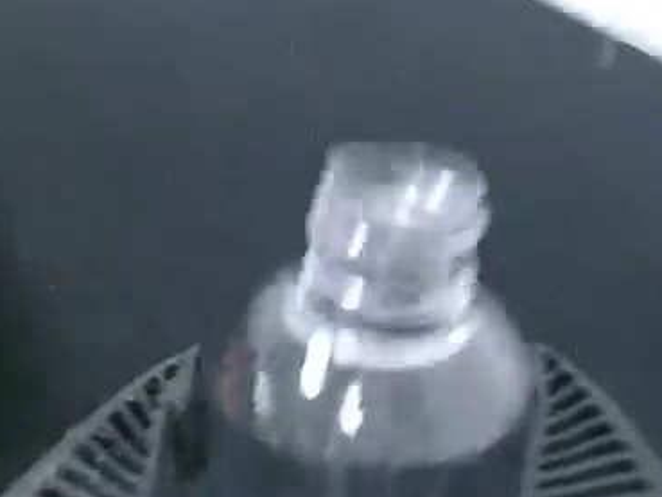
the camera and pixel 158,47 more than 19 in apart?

No.

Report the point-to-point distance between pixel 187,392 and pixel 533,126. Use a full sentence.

Pixel 187,392 and pixel 533,126 are 8.4 in apart.

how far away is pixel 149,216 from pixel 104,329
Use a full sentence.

A string stretched from pixel 104,329 to pixel 149,216 would measure 1.7 in.

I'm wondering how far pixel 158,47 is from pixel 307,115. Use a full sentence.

The straight-line distance between pixel 307,115 and pixel 158,47 is 2.6 in.

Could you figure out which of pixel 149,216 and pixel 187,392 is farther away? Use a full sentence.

Between pixel 187,392 and pixel 149,216, the one that lies farther from the camera is pixel 149,216.

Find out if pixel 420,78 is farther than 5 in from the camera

Yes.

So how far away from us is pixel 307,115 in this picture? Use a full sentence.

Pixel 307,115 sits 11.1 in from the camera.

